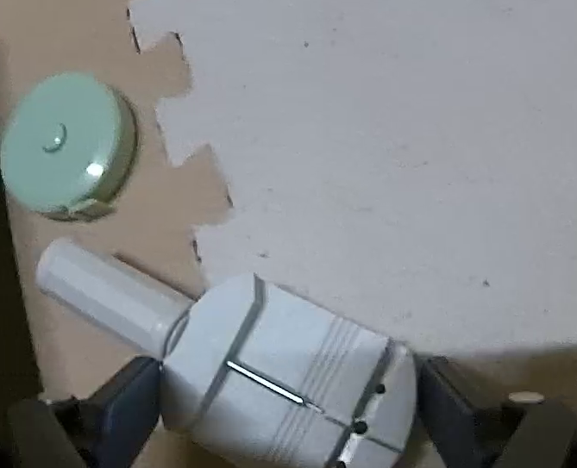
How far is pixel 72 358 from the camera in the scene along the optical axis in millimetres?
193

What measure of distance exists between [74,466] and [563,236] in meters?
0.136

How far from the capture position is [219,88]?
19.9 centimetres

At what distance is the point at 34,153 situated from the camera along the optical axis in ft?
0.651

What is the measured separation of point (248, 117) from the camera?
194 mm

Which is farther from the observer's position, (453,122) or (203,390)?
(453,122)

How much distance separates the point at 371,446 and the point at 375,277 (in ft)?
0.178

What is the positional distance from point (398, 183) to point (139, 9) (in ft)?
0.373

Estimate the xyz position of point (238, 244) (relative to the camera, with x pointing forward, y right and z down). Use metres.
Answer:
(0.187, -0.015, 0.003)

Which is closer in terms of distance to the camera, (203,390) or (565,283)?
(203,390)

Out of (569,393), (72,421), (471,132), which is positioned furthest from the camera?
(471,132)

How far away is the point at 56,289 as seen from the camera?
0.165m

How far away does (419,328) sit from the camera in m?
0.167

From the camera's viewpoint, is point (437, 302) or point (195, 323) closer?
point (195, 323)

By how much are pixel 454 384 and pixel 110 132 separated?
0.129 m

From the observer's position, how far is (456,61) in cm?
18.0

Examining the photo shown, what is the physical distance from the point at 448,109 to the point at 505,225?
0.037 metres

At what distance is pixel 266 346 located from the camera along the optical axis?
139 mm

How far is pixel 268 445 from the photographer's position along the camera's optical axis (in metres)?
0.132

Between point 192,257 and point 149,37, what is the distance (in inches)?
3.16

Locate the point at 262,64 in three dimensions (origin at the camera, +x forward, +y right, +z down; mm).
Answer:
(197, -8, -53)

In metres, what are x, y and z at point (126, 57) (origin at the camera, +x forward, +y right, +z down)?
(0.212, -0.057, -0.061)

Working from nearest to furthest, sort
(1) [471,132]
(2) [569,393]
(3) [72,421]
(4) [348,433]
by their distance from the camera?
(3) [72,421] < (4) [348,433] < (2) [569,393] < (1) [471,132]
